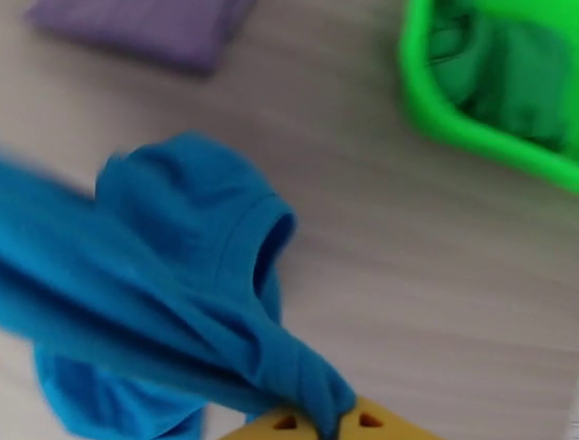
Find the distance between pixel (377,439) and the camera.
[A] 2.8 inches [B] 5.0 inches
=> A
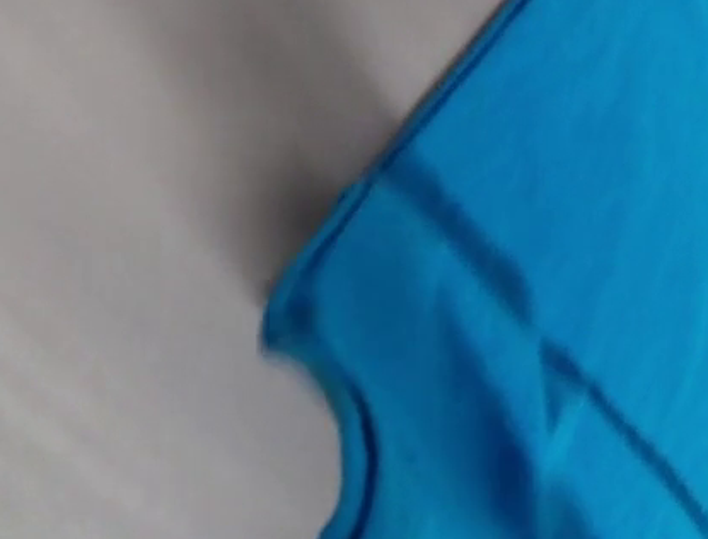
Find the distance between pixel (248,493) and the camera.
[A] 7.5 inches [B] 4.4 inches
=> A
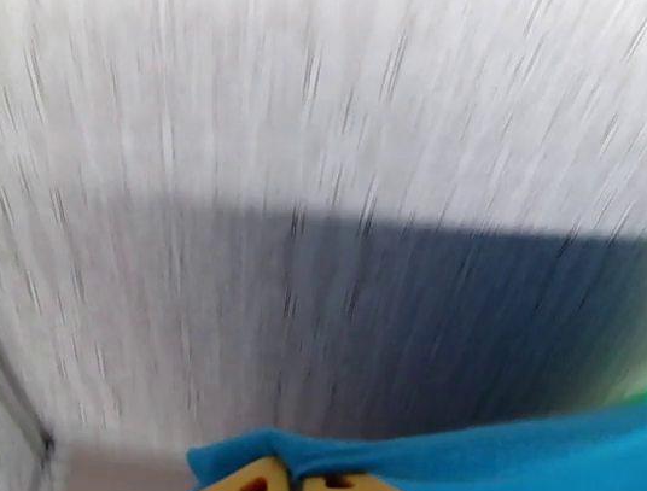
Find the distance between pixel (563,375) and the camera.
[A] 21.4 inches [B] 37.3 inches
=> A
